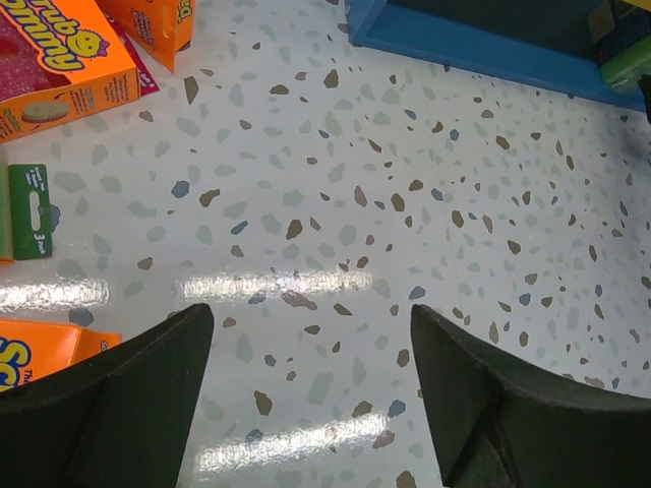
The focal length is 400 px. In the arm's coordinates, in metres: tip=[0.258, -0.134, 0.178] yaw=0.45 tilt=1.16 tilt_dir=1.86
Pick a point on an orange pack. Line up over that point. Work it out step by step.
Orange pack: pixel (66, 65)
Spot straight below the gripper: (239, 339)
Offset right in the picture ≈ -0.132 m
Offset up in the picture ≈ 0.168 m
Picture right, in the arm's axes = (cos(yaw), sin(yaw)) = (cos(0.45), sin(0.45)) = (0.900, 0.435)
Picture up, in the arm's axes = (-sin(yaw), cos(yaw)) = (-0.435, 0.900)
Move = offset right * picture right + offset up * picture up = -0.132 * (0.900, 0.435) + 0.168 * (-0.435, 0.900) = (-0.192, 0.094) m
New position = tip + move = (0.258, -0.134) + (-0.192, 0.094) = (0.066, -0.040) m
Distance to move = sqrt((-0.192)^2 + 0.094^2) = 0.214 m
Lined up before moving (within 0.02 m)? 0.214 >= 0.02, so no
